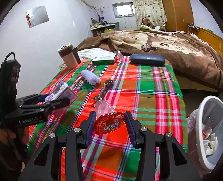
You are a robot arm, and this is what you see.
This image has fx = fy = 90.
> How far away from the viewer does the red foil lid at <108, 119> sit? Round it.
10 centimetres
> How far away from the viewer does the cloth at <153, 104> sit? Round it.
18 centimetres
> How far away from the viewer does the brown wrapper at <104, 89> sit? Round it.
23 centimetres
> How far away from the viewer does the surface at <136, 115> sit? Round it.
17 centimetres
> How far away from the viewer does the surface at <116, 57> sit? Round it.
37 centimetres
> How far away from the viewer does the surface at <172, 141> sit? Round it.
5 centimetres
